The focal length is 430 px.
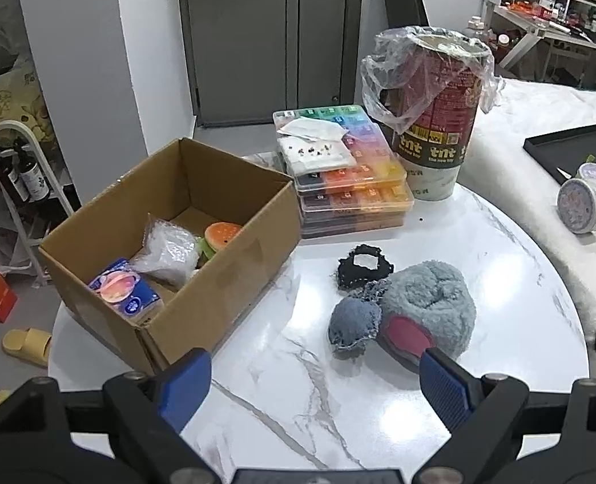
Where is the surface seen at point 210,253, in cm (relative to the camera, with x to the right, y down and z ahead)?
(-8.7, 1.1, 42.0)

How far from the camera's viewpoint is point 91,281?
405 millimetres

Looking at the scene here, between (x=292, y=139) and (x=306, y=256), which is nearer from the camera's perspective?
(x=306, y=256)

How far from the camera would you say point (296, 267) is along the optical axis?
45.6 cm

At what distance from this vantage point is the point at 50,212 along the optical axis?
1205 millimetres

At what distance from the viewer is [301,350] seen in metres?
0.38

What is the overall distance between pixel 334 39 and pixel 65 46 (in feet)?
4.32

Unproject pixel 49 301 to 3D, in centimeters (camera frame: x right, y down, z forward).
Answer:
(-85.6, 19.6, 127.2)

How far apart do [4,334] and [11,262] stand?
0.25 metres

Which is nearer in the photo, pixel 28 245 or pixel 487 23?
pixel 28 245

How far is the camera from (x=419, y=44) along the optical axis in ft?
1.37

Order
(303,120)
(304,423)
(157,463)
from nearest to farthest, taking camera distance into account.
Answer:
(157,463) < (304,423) < (303,120)

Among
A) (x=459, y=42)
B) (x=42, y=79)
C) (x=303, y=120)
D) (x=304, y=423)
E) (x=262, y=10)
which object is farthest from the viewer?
(x=262, y=10)

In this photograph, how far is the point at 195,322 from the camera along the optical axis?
325 mm

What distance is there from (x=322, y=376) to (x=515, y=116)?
1.25m

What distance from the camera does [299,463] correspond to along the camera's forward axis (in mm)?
305

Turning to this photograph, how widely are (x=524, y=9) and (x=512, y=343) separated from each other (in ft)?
5.92

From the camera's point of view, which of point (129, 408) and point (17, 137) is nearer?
point (129, 408)

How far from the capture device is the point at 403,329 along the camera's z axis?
339 millimetres

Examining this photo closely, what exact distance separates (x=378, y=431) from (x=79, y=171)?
42.54 inches

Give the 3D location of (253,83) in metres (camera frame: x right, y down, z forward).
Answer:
(-0.221, -0.768, 1.950)

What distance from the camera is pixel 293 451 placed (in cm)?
31.2

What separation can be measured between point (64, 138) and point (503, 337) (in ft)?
3.61
